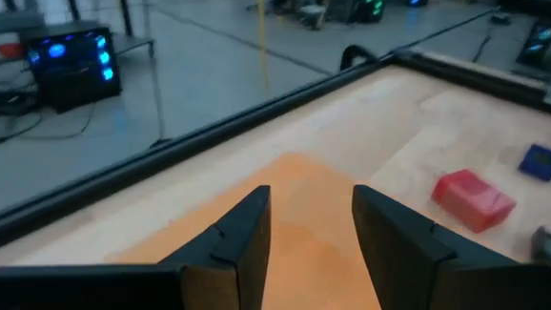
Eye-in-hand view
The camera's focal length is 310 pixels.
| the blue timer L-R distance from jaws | 29.4 centimetres right. |
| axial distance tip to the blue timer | 23.6 centimetres. |
